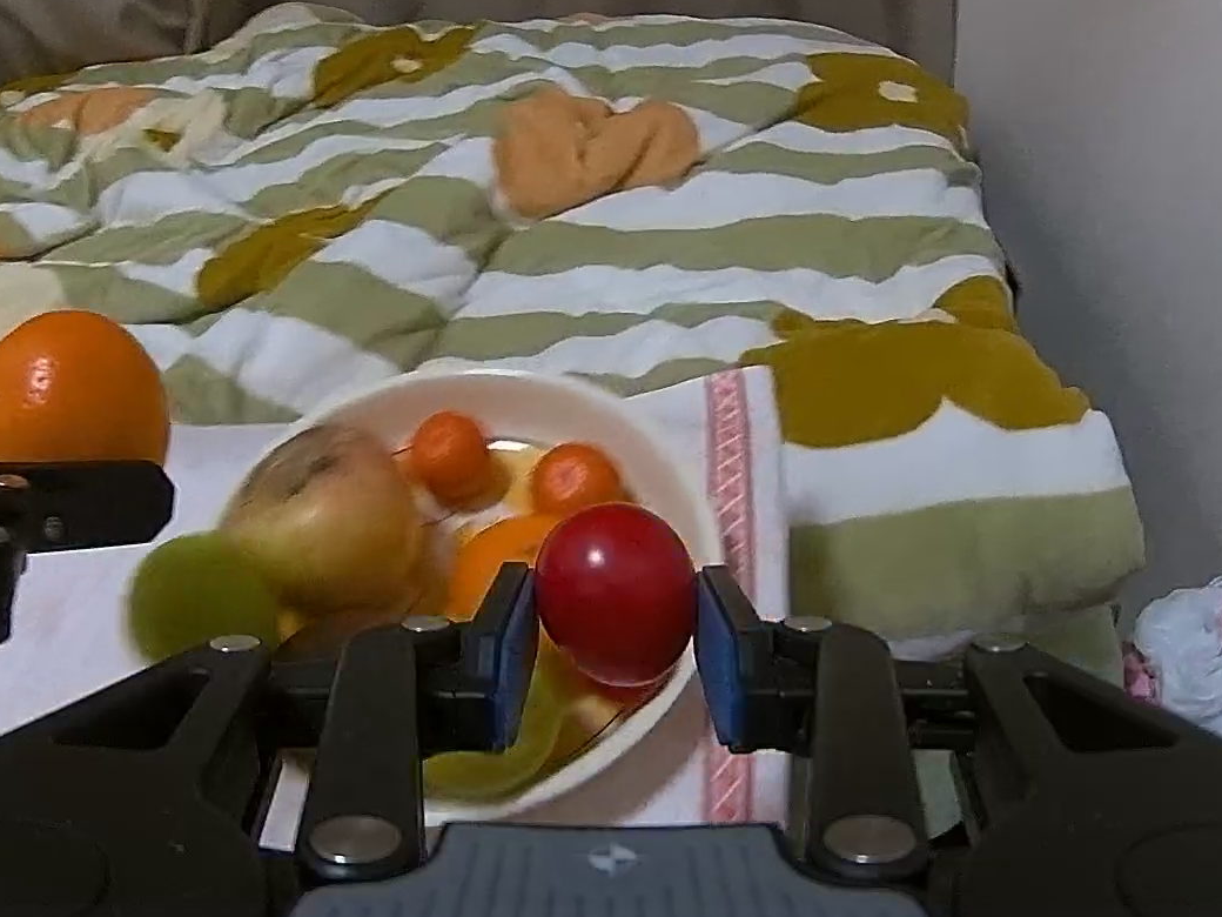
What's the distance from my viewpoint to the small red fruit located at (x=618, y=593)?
0.131 m

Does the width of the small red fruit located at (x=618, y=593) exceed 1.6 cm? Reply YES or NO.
YES

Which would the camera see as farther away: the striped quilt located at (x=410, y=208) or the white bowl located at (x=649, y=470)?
the striped quilt

